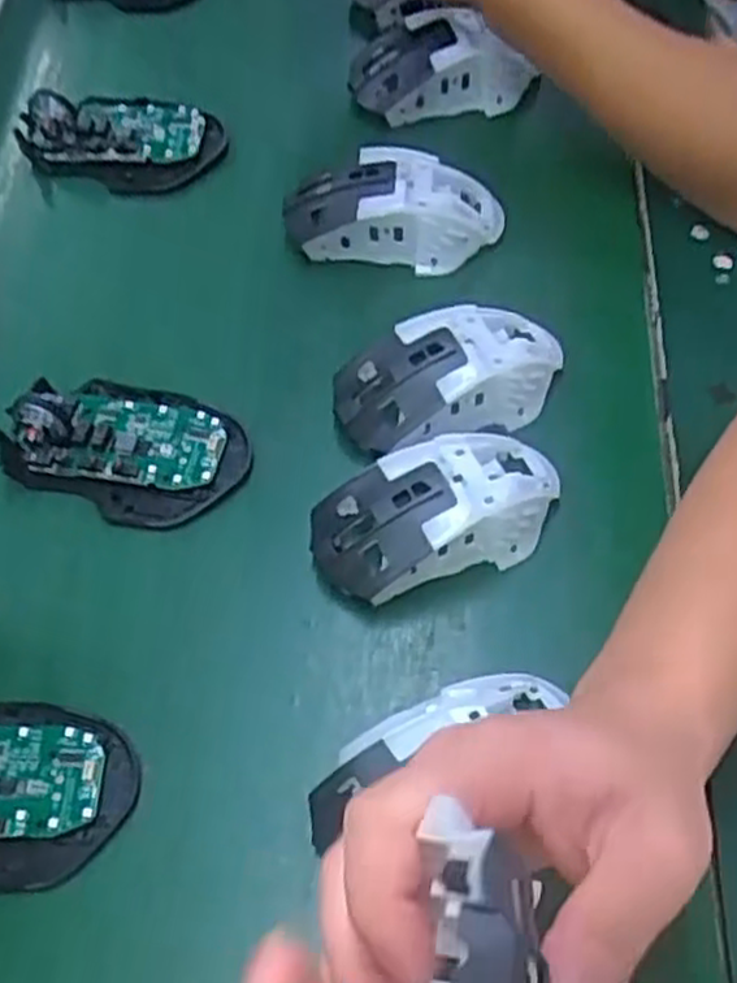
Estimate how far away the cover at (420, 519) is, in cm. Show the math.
Edges: (311, 551), (559, 478)
Actual size ≈ 11.7 cm
Apparent size = √((559 − 311)² + (551 − 478)²) = 259 px
Focal length ≈ 930 px
Depth = focal length × actual size / apparent size = 930 × 11.7 / 259 = 42.0 cm
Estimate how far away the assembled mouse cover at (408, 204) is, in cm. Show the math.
Edges: (287, 198), (505, 226)
Actual size ≈ 11.9 cm
Apparent size = √((505 − 287)² + (226 − 198)²) = 220 px
Depth = focal length × actual size / apparent size = 930 × 11.9 / 220 = 50.3 cm
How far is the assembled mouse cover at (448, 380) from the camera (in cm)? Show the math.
Edges: (332, 396), (563, 355)
Actual size ≈ 11.4 cm
Apparent size = √((563 − 332)² + (396 − 355)²) = 235 px
Depth = focal length × actual size / apparent size = 930 × 11.4 / 235 = 45.1 cm
